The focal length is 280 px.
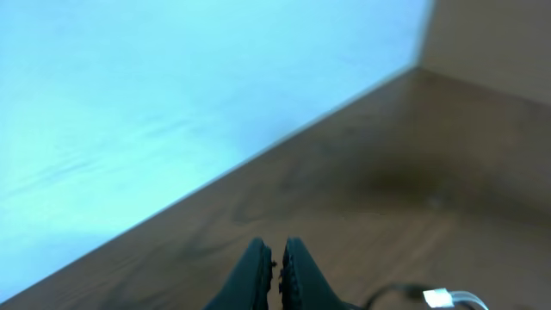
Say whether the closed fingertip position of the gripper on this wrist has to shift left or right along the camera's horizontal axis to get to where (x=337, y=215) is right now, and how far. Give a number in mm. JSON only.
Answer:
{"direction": "right", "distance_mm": 100}

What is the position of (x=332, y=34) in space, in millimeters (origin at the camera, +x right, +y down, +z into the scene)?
(113, -247, 570)

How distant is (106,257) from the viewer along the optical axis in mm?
405

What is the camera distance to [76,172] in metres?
0.349

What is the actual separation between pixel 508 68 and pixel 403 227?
0.629 meters

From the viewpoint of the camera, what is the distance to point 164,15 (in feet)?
1.110

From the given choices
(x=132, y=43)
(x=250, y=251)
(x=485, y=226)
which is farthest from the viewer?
(x=485, y=226)

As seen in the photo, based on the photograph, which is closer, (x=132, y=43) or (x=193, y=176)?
(x=132, y=43)

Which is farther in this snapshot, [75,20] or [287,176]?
[287,176]

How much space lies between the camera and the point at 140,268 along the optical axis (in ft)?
1.281

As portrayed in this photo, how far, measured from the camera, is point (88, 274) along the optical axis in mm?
385

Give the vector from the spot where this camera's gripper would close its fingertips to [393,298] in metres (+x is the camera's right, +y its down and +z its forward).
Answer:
(0.148, 0.148, 0.258)

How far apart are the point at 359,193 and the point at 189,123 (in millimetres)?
309

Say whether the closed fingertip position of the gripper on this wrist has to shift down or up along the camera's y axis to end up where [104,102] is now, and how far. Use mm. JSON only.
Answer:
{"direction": "up", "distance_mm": 98}

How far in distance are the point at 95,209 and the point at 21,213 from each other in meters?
0.079

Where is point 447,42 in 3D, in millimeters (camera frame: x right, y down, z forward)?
(505, -335, 823)

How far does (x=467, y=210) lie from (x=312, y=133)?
1.077 feet

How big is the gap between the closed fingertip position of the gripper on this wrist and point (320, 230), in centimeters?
35.6

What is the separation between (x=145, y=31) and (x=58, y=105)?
12.9 cm

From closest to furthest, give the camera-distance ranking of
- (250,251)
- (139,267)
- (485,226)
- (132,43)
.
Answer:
1. (250,251)
2. (132,43)
3. (139,267)
4. (485,226)

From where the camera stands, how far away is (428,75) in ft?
2.853

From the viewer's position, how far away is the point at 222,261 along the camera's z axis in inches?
15.65

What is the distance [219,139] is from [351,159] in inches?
10.39

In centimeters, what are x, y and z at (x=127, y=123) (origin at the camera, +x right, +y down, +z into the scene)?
(-19.7, -4.2, 36.7)

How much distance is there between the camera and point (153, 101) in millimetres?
377

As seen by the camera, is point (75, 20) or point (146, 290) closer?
point (75, 20)

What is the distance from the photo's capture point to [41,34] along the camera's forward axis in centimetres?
27.1
